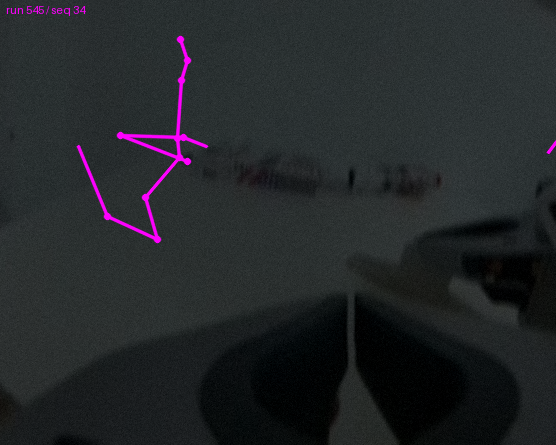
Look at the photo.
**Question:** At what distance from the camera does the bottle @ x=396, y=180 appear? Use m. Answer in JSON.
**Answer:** {"estimate_m": 0.51}

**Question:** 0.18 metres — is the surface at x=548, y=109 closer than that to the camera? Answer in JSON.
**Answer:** {"estimate": false}

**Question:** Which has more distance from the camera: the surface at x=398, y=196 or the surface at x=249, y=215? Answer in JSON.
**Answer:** {"estimate": "surface at x=398, y=196"}

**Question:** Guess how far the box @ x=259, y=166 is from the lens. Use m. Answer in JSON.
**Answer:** {"estimate_m": 0.50}

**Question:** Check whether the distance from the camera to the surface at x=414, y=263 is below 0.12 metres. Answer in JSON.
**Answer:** {"estimate": false}

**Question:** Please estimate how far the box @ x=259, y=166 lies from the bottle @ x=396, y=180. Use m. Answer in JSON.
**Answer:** {"estimate_m": 0.29}

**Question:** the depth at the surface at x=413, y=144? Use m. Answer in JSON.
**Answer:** {"estimate_m": 0.55}

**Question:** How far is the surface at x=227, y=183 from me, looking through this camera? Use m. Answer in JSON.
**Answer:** {"estimate_m": 0.50}

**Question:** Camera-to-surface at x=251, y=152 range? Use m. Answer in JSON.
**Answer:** {"estimate_m": 0.57}

